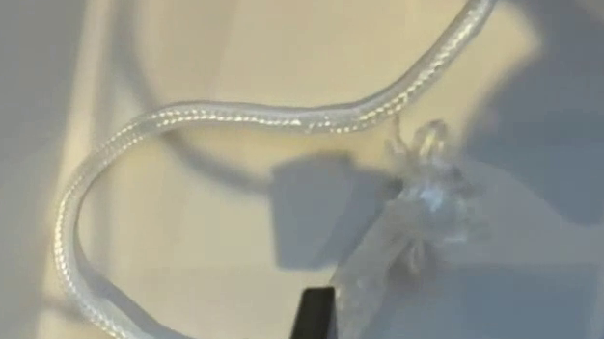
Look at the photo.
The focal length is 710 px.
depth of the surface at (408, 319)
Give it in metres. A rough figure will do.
0.21 metres.

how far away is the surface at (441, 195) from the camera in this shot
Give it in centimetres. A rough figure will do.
20 centimetres.

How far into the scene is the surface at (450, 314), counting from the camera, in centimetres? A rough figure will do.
21 centimetres.

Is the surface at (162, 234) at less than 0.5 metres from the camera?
Yes.

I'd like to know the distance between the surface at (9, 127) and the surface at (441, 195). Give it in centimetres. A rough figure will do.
12 centimetres.

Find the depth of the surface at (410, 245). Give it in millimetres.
205 millimetres.

